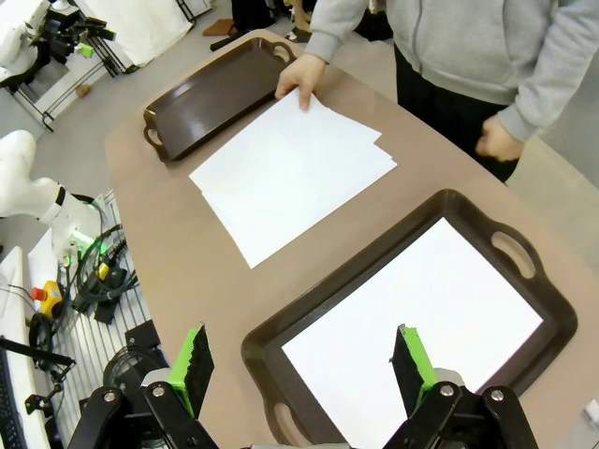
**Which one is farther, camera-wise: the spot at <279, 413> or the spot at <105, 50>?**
The spot at <105, 50>.

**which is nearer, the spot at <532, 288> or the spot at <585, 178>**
The spot at <532, 288>.

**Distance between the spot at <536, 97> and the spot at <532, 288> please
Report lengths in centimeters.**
29.8 centimetres.

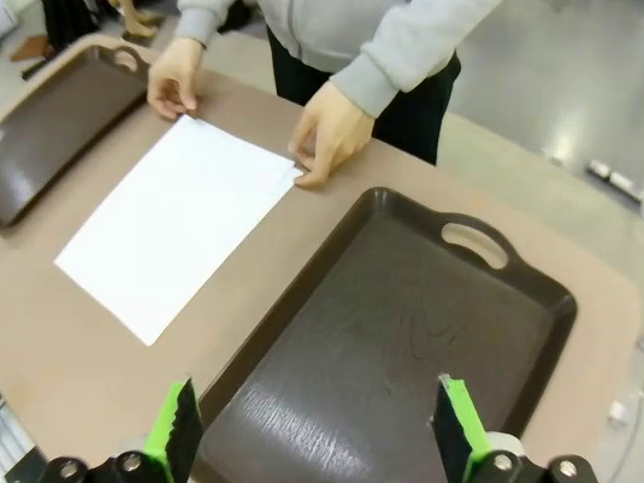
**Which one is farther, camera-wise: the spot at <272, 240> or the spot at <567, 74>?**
The spot at <567, 74>.

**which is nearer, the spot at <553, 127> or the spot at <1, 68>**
The spot at <553, 127>.

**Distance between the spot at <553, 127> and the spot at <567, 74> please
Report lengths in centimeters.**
49.6 centimetres.

